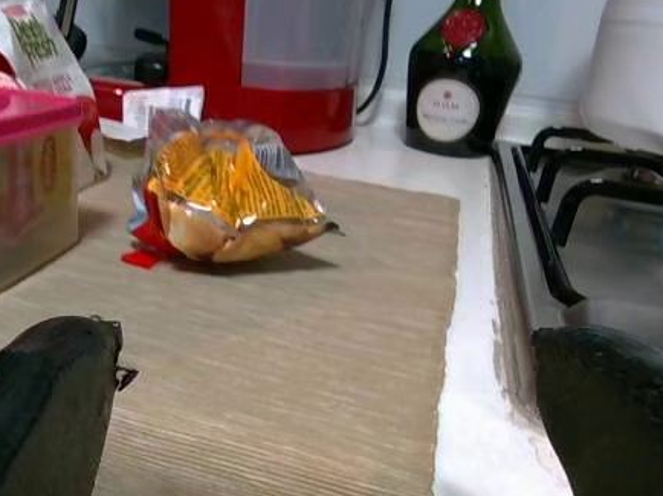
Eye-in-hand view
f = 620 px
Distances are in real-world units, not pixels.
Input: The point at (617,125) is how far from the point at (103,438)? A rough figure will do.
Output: 44 cm
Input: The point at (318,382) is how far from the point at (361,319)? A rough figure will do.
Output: 5 cm
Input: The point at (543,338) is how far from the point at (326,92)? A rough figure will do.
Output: 44 cm
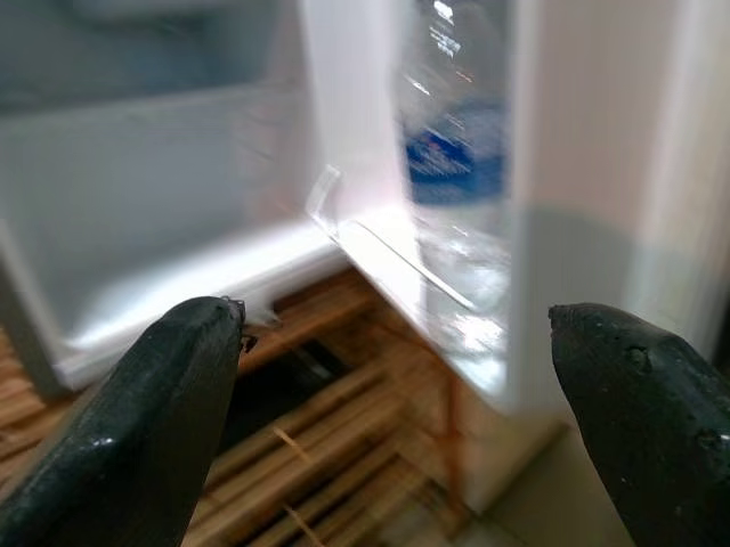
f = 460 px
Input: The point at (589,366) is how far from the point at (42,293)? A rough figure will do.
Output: 43 cm
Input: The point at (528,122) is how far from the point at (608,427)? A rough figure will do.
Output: 12 cm
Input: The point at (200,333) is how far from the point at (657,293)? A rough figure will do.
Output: 18 cm
